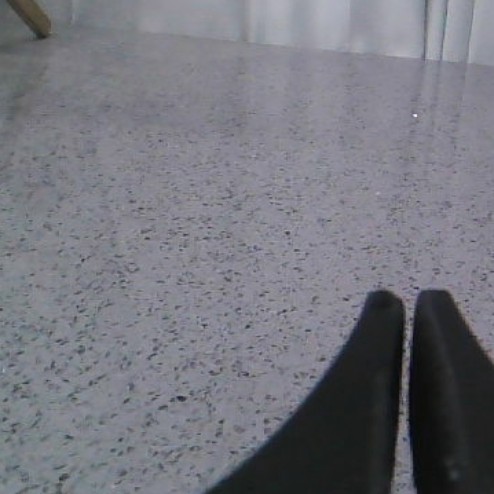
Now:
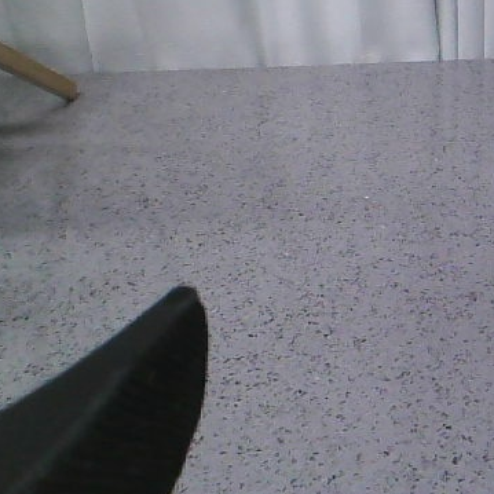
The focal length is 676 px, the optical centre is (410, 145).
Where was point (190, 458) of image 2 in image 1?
[122, 282]
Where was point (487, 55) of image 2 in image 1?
[471, 60]
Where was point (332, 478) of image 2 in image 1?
[282, 311]
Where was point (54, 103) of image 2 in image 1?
[24, 36]
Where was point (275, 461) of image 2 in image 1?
[220, 293]
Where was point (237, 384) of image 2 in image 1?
[185, 235]
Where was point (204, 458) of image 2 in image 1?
[138, 284]
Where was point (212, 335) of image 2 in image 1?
[163, 199]
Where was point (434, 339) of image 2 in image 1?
[404, 227]
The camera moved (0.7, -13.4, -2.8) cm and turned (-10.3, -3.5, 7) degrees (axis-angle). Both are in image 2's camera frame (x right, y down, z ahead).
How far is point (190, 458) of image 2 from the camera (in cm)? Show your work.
In image 1: (122, 282)
Lens distortion: small
Corrected for the turn = (122, 282) rotated by (10.3, 3.5, -7) degrees = (186, 187)
Parallax in y = 187 - 458 = -271 px
Pixels from centre = 187 - 145 = 42 px
Depth = (focal length × move down - pixels from centre × move ahead) / parallax = (676 × (-13.4) - 42 × (-2.8)) / (-271) = (-9058.4 - (-117.6)) / (-271) = -8940.8 / (-271) = 33.0 cm
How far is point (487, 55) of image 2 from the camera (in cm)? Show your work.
In image 1: (471, 60)
Lens distortion: small
Corrected for the turn = (471, 60) rotated by (10.3, 3.5, -7) degrees = (497, -78)
Parallax in y = -78 - 55 = -133 px
Pixels from centre = -78 - 145 = -223 px
Depth = (focal length × move down - pixels from centre × move ahead) / parallax = (676 × (-13.4) - (-223) × (-2.8)) / (-133) = (-9058.4 - 624.4) / (-133) = -9682.8 / (-133) = 72.8 cm
